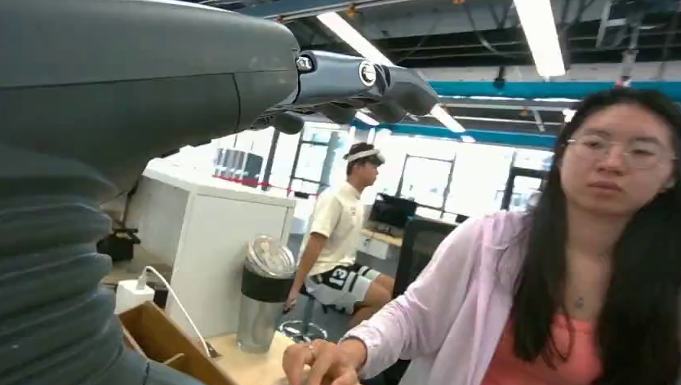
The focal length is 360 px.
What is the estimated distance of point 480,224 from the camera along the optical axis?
26.66 inches

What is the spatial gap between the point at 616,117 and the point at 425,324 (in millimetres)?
479

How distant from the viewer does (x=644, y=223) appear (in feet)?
1.84

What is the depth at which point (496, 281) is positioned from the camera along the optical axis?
627mm

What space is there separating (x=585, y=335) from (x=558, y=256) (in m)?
0.13

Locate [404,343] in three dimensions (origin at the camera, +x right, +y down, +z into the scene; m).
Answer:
(0.120, 0.283, 0.656)

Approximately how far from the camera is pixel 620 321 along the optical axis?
546 millimetres

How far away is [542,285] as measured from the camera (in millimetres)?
596

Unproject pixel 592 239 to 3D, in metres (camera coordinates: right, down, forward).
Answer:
(0.421, 0.079, 0.585)

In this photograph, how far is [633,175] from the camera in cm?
54.0

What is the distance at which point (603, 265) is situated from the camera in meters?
0.58

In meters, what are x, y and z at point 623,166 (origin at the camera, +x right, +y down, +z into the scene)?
(0.436, -0.040, 0.540)

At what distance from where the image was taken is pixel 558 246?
60.3cm

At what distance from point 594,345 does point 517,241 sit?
195 mm

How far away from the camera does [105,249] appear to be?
776 mm

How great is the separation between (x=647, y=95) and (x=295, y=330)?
2.21 meters

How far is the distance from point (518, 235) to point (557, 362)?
21.4 cm
